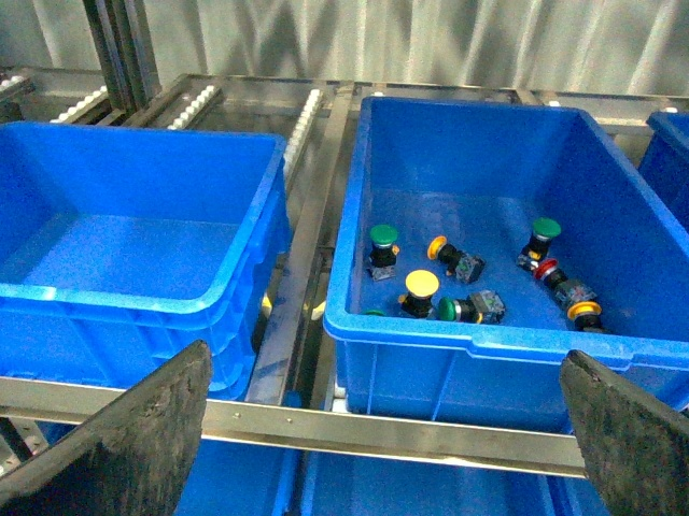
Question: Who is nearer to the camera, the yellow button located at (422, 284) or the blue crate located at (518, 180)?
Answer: the yellow button

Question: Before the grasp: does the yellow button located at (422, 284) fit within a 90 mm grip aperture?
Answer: yep

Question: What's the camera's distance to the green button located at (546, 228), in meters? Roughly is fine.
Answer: approximately 0.60 m

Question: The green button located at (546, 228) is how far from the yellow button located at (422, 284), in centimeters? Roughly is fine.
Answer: approximately 21 cm

